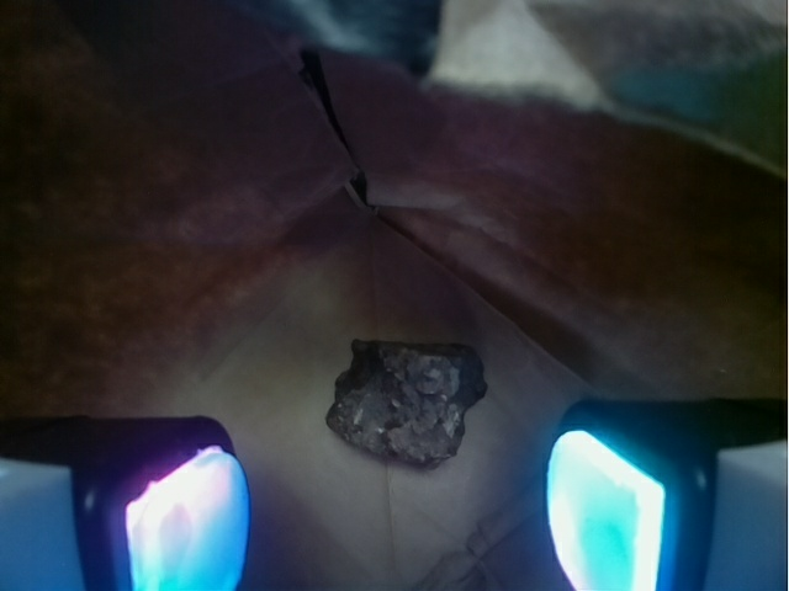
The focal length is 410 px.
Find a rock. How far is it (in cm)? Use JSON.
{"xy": [407, 402], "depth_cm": 8.9}
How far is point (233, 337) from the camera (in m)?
0.121
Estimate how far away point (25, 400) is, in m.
0.097
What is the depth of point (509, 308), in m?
0.116
